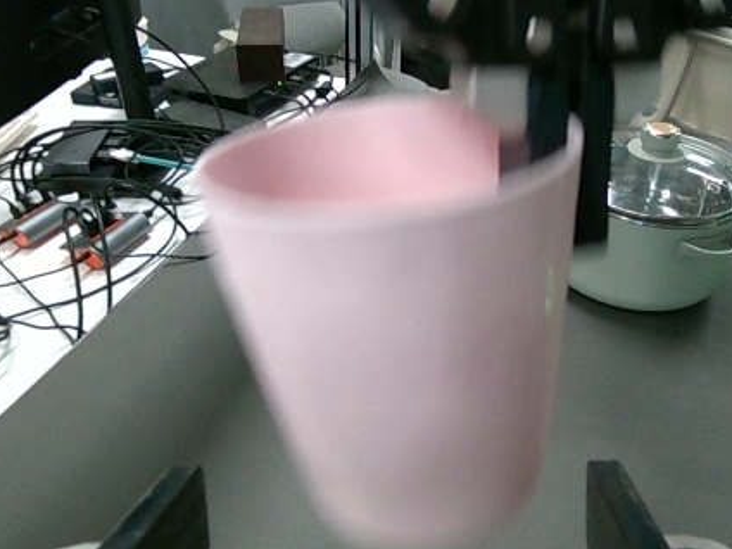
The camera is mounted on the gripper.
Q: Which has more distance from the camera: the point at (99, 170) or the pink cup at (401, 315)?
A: the point at (99, 170)
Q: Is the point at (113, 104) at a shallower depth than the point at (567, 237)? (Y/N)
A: N
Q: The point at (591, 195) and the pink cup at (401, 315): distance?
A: 85 millimetres
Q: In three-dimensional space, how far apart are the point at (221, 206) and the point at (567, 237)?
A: 97 millimetres
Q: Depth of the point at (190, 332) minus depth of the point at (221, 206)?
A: 590 millimetres
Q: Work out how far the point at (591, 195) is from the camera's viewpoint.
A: 218 millimetres
